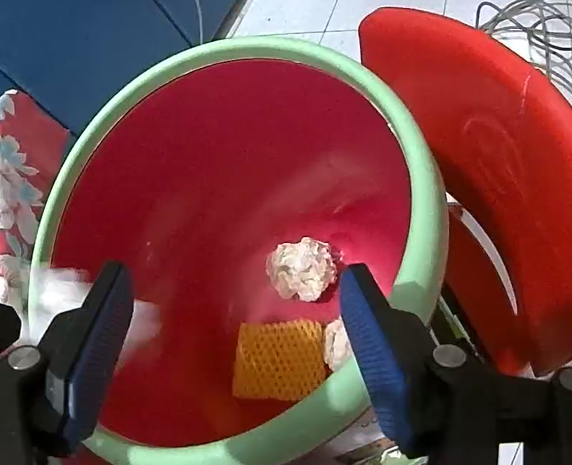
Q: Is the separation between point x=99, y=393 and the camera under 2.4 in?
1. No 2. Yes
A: 1
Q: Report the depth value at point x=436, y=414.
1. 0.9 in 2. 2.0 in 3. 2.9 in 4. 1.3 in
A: 3
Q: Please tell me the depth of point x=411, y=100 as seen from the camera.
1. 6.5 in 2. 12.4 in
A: 2
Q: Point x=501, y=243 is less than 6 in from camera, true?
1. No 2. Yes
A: 1
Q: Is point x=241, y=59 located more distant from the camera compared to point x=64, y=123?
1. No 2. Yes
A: 1
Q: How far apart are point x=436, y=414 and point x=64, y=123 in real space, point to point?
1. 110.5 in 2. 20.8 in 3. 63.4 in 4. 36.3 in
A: 4
